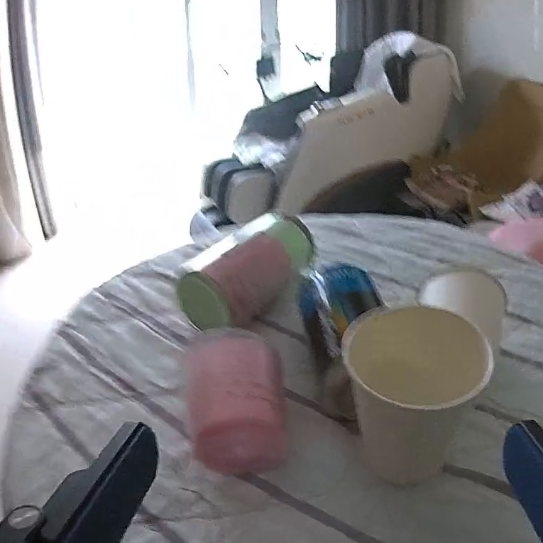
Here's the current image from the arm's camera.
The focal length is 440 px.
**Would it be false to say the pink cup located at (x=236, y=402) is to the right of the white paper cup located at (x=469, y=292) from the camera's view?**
yes

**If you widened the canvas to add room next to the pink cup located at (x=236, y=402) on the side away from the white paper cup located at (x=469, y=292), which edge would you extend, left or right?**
left

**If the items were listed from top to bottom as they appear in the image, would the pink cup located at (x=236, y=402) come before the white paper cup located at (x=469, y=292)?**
no

